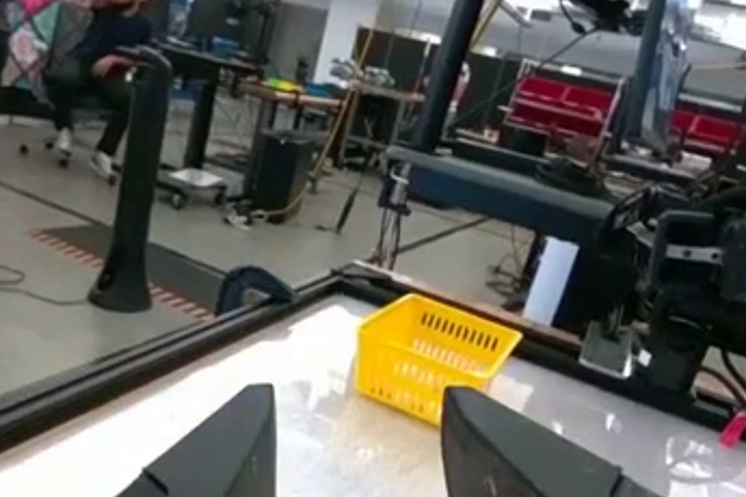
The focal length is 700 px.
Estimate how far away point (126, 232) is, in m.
2.865
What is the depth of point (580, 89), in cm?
465.3
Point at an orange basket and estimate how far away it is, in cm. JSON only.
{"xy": [433, 333], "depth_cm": 67.9}
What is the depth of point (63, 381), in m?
0.462
